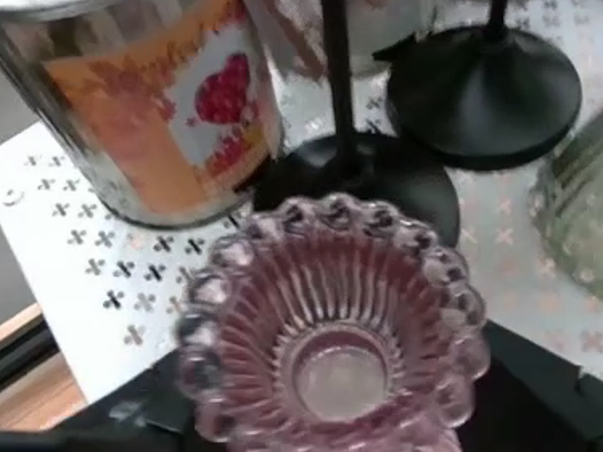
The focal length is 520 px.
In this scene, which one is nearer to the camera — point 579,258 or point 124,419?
point 124,419

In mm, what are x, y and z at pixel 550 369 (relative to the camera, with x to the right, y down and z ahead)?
(36, 21, 75)

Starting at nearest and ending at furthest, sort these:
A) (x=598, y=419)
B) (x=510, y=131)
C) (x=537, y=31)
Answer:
(x=598, y=419), (x=510, y=131), (x=537, y=31)

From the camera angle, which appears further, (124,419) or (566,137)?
(566,137)

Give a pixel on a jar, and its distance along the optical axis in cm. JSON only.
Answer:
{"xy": [131, 73], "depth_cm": 12.7}

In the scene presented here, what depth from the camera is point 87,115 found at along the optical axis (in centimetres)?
13.8

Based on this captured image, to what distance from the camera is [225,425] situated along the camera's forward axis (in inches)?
2.65

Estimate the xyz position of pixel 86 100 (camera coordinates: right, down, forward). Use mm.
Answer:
(-55, -32, 133)

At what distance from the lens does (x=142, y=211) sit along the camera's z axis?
0.570 feet

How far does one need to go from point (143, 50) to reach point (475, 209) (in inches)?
4.36

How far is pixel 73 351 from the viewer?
16.4 cm

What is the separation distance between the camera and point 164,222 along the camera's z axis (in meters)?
0.18

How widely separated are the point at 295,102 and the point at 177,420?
16.2cm

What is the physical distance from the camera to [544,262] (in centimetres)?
15.8

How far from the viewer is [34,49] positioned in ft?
0.40

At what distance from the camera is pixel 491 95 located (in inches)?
6.67

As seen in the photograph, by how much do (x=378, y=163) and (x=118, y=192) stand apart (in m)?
0.09

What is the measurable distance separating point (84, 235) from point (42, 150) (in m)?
0.05

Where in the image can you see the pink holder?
(335,354)
